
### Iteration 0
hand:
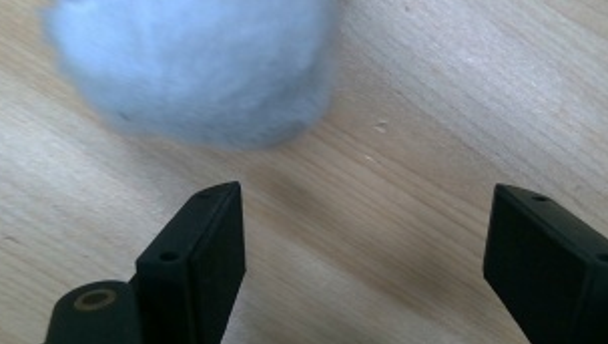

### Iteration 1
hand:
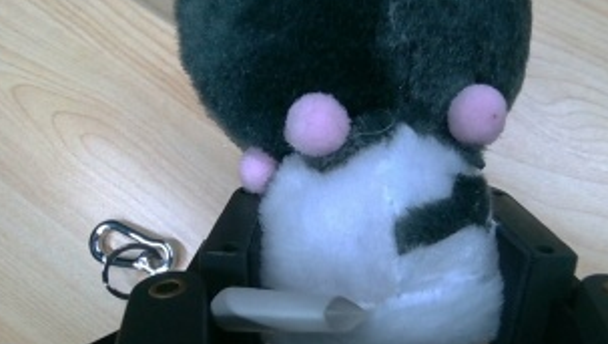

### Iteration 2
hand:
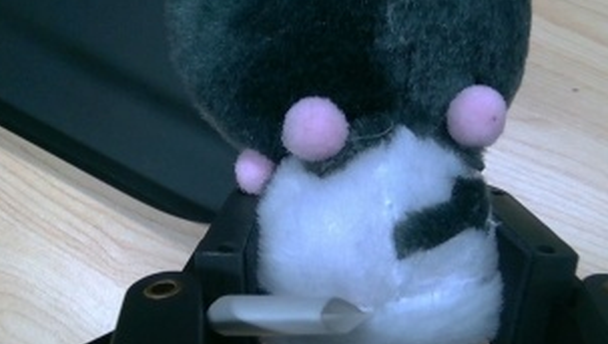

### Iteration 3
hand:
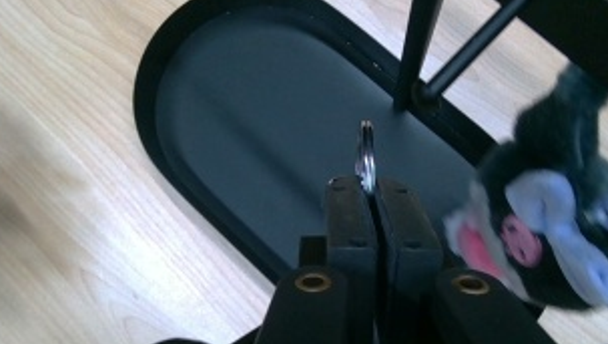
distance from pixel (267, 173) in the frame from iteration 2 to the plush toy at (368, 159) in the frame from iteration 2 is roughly 24 mm
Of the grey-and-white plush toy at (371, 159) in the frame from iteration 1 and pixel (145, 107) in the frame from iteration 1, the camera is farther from pixel (145, 107) in the frame from iteration 1.
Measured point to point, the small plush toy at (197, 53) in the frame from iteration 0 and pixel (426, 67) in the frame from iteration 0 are 69 mm apart.
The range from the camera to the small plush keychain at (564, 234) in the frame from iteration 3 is 138 mm.
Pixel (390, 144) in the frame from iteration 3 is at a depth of 292 mm.
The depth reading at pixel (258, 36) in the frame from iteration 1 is 79 mm.
